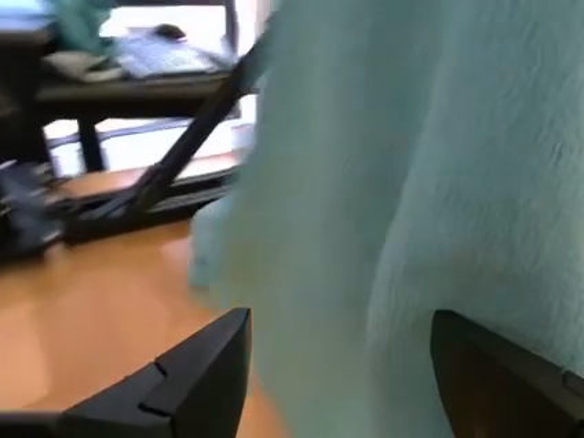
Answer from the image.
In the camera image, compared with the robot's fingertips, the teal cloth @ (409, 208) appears higher.
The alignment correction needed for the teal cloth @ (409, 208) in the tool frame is 1.6 cm to the right and 2.8 cm up.
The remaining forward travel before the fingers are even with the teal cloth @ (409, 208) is 0.9 cm.
